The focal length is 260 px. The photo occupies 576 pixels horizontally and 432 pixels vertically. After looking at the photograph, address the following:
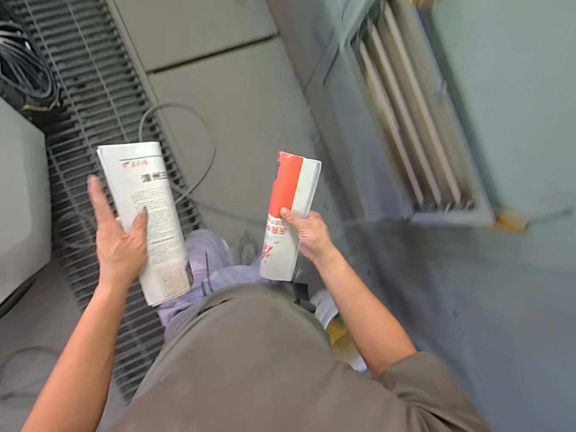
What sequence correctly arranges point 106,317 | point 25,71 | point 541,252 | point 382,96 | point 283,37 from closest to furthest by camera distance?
point 106,317 < point 541,252 < point 382,96 < point 25,71 < point 283,37

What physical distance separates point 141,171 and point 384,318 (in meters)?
0.496

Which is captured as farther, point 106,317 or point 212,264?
point 212,264

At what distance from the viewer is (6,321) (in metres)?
1.117

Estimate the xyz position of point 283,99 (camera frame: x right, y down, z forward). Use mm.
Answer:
(-25, -642, 1415)

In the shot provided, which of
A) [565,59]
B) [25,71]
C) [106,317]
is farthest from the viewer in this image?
[25,71]

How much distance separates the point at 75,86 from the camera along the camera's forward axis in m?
1.305

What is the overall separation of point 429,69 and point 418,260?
803 mm

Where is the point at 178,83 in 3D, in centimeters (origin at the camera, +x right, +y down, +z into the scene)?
(-58.7, -71.4, 137.3)

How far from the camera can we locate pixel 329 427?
205 millimetres

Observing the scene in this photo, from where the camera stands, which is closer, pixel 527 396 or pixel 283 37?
pixel 527 396

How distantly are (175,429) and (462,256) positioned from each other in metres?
0.985

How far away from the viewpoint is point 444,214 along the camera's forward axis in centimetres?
76.4

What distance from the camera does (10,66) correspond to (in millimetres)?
962

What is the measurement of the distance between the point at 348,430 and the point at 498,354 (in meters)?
1.039

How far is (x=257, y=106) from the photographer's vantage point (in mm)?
1408

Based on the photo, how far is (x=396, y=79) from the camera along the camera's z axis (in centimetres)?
73.0

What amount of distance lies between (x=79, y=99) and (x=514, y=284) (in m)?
1.968

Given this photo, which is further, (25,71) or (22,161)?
(25,71)

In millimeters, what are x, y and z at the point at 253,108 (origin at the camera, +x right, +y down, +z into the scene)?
(-189, -589, 1406)

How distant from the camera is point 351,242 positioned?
1.501m

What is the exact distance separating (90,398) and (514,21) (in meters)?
0.970

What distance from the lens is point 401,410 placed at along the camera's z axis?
24.6 centimetres
